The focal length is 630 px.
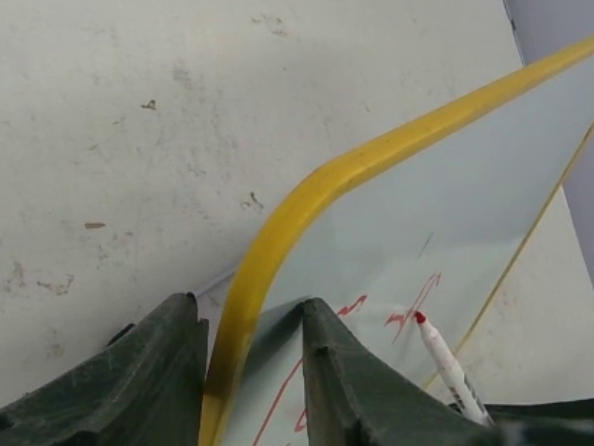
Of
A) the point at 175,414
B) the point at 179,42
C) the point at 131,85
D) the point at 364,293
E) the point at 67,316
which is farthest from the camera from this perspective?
the point at 179,42

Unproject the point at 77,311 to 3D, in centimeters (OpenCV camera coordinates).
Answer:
(-11.4, 4.6, 31.8)

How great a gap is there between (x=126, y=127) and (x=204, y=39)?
0.107 metres

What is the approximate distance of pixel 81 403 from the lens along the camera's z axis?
81 millimetres

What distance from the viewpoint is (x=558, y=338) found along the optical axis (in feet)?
2.400

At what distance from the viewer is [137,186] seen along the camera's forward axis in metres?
0.366

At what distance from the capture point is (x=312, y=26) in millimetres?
541

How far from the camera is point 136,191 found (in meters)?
0.364

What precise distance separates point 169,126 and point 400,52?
325mm

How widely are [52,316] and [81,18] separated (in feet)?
0.594

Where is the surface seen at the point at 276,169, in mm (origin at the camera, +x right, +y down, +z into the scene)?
(-16, -39, 458)

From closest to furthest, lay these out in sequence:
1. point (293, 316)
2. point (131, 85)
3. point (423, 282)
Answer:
point (293, 316) → point (423, 282) → point (131, 85)

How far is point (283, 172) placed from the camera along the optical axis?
46.3 cm

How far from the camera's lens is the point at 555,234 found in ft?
2.657

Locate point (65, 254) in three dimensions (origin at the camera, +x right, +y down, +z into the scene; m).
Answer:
(-0.122, 0.017, 0.322)

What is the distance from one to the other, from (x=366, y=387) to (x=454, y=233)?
15.5 cm

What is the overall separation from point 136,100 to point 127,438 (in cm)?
33.3

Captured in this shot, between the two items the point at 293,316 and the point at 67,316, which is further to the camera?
the point at 67,316

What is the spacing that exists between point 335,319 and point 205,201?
0.286 metres

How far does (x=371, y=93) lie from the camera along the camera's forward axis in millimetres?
581

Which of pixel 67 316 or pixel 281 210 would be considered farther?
pixel 67 316

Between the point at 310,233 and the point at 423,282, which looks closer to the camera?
the point at 310,233

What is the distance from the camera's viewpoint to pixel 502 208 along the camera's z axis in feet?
0.924
